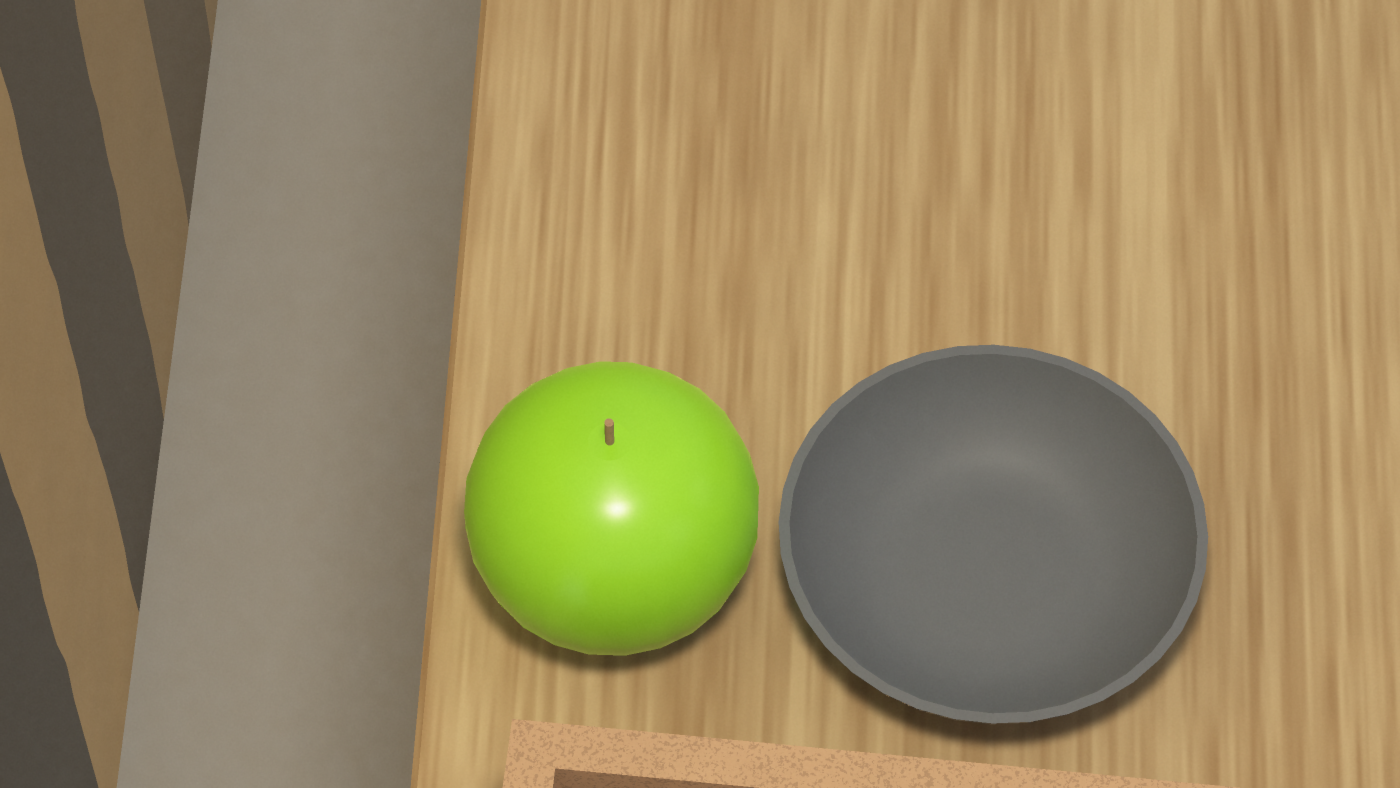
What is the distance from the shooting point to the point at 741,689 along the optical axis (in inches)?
45.30

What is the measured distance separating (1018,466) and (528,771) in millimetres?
198

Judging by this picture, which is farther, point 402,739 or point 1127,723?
point 402,739

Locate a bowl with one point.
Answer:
(993, 534)

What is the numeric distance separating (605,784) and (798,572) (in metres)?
0.105

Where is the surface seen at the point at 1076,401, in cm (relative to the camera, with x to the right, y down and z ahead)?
(10.6, 0.2, 117.3)

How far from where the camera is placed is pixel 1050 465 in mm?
1178

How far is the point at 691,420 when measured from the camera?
1.115 meters

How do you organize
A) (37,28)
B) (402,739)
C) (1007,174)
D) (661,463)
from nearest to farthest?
(661,463) → (1007,174) → (37,28) → (402,739)

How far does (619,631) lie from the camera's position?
111.3 centimetres

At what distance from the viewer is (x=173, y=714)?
191.2 cm

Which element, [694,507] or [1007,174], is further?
[1007,174]

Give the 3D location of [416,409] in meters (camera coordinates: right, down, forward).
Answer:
(-0.136, 0.007, 1.993)

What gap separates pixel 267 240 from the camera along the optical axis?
6.696 feet

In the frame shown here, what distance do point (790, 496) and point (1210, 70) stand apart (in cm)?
21.0

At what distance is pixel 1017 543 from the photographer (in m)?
1.169

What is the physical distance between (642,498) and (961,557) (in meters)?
0.113

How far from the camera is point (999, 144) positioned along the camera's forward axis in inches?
48.86
